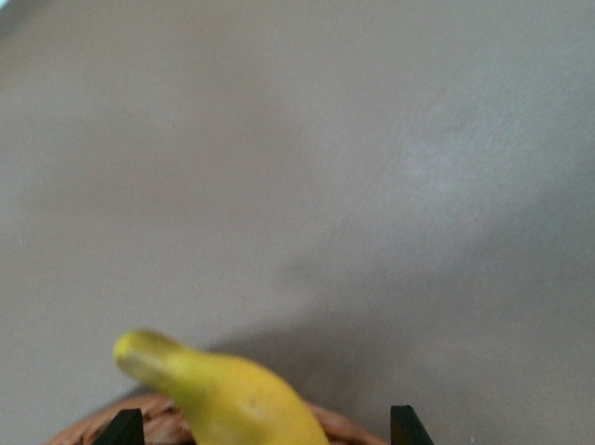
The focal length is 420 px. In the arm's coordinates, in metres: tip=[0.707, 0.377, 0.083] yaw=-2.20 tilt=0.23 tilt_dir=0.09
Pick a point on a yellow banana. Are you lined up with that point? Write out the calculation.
Yellow banana: pixel (260, 437)
Going straight down, the gripper lands at: (267, 414)
Offset right in the picture ~ 0.004 m
Offset up in the picture ~ 0.001 m
Picture right, in the arm's axes = (cos(yaw), sin(yaw)) = (cos(-2.20), sin(-2.20)) = (-0.589, -0.808)
Picture up, in the arm's axes = (-sin(yaw), cos(yaw)) = (0.808, -0.589)
Move = offset right * picture right + offset up * picture up = 0.004 * (-0.589, -0.808) + 0.001 * (0.808, -0.589) = (-0.002, -0.004) m
Goal = tip + move = (0.707, 0.377) + (-0.002, -0.004) = (0.705, 0.373) m
Length of the move = sqrt((-0.002)**2 + (-0.004)**2) = 0.004 m
Lined up (within 0.02 m)? 0.004 < 0.02, so yes
